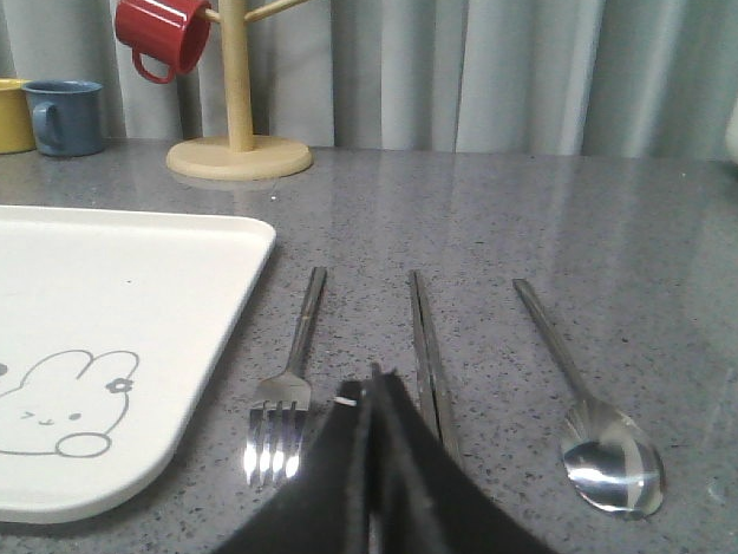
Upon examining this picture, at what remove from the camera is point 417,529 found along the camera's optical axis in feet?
0.22

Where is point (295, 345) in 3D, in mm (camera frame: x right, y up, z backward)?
(-37, -34, -292)

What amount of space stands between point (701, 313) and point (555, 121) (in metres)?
0.39

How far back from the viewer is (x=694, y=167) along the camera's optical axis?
0.66m

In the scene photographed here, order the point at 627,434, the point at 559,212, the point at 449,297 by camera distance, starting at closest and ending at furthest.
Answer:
the point at 627,434
the point at 449,297
the point at 559,212

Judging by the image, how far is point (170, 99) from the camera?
687 mm

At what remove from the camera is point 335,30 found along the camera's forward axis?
2.110 feet

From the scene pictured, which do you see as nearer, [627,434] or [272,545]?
[272,545]

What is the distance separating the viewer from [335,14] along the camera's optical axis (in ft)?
2.09

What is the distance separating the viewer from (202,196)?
51.1 centimetres

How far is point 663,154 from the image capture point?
0.69m

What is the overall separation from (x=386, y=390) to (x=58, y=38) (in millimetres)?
725

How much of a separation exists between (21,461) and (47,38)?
607mm

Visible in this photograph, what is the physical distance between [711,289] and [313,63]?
461mm

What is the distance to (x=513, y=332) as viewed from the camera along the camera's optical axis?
31.7 centimetres

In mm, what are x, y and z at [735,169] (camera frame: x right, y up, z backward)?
(404, 119, -650)

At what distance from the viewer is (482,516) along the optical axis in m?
0.07

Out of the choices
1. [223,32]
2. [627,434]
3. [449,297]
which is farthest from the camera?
[223,32]

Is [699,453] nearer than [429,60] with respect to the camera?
Yes

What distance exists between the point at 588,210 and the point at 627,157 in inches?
8.97

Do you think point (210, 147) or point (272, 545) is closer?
point (272, 545)

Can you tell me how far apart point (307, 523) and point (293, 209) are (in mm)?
432

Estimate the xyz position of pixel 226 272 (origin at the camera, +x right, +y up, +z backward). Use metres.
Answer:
(-0.091, 0.003, -0.368)
